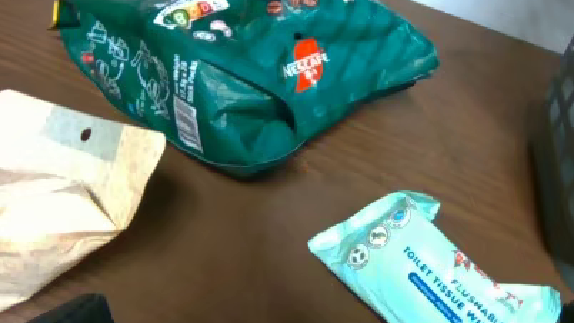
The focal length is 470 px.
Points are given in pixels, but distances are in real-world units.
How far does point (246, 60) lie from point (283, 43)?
0.042 metres

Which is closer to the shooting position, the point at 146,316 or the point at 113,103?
the point at 146,316

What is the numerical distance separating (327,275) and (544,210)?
186mm

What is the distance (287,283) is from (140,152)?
4.25 inches

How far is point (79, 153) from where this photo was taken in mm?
255

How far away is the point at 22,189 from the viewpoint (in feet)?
0.712

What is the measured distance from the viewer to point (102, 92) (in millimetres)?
343

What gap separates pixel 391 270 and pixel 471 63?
0.338 m

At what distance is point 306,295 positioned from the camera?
0.843 feet

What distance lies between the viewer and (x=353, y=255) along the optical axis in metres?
0.251

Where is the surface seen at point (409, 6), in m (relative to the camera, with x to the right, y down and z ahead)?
(0.152, -0.193, 0.561)

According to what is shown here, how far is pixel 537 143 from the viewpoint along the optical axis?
1.271 feet

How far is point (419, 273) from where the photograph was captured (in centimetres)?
22.7

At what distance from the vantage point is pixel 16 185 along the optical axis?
219mm

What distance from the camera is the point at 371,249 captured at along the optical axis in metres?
0.246

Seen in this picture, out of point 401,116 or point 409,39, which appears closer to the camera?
point 409,39

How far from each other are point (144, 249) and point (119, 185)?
2.13 inches

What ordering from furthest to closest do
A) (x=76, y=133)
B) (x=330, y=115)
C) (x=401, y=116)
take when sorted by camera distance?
(x=401, y=116), (x=330, y=115), (x=76, y=133)

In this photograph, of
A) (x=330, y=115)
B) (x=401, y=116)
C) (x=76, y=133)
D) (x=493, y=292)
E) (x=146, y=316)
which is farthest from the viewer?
(x=401, y=116)

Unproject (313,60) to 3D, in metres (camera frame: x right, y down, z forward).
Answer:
(0.019, -0.071, 0.325)

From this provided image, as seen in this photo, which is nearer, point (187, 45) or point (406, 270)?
point (406, 270)

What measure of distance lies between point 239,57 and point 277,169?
0.270 ft

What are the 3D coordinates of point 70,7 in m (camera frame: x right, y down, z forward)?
(-0.145, -0.104, 0.327)
